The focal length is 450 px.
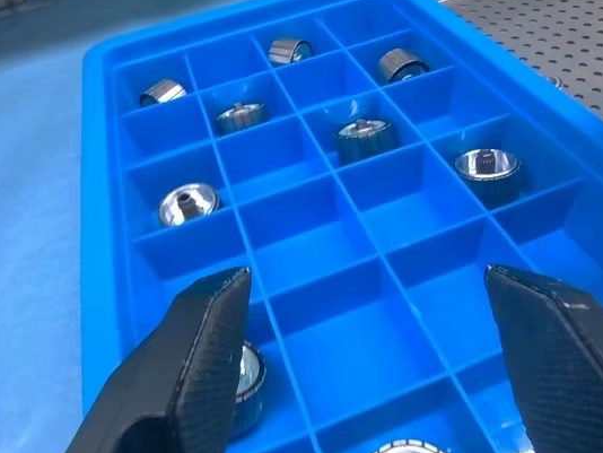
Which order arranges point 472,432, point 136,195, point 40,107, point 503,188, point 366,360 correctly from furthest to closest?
1. point 40,107
2. point 136,195
3. point 503,188
4. point 366,360
5. point 472,432

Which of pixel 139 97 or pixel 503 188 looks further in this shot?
pixel 139 97

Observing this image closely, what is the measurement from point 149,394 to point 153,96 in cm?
27.0

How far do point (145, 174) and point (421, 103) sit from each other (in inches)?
6.75

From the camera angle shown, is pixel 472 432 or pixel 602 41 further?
pixel 602 41

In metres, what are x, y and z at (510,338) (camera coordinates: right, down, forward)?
(0.045, 0.024, 0.090)

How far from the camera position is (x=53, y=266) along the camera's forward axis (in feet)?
0.848

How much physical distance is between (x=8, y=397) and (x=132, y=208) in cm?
10.5

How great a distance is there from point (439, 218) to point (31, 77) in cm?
41.2

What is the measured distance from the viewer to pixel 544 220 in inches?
7.96

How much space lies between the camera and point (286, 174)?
27.1 centimetres

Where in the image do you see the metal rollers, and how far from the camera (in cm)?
(484,168), 22.4 cm

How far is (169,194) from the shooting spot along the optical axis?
0.785 feet

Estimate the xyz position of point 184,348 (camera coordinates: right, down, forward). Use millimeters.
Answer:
(-18, 19, 69)

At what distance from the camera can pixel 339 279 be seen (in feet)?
0.608

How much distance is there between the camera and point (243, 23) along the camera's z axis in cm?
32.4

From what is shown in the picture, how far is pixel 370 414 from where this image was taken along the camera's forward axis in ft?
0.482

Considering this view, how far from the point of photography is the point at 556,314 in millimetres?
72
